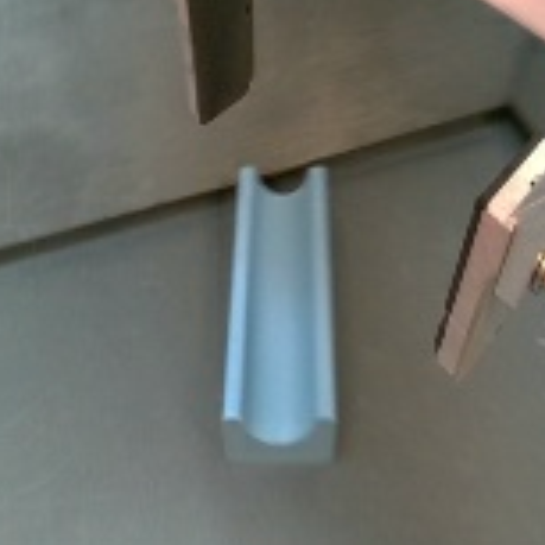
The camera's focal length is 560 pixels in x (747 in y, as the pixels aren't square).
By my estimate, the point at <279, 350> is 215 millimetres from the camera.
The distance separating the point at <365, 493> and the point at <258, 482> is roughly 38 millimetres.
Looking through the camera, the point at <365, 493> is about 195 millimetres away.
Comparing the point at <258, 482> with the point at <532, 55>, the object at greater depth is the point at <532, 55>.
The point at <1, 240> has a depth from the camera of 254 millimetres.
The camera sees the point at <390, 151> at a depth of 293 millimetres.
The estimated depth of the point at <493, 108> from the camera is 299 millimetres.
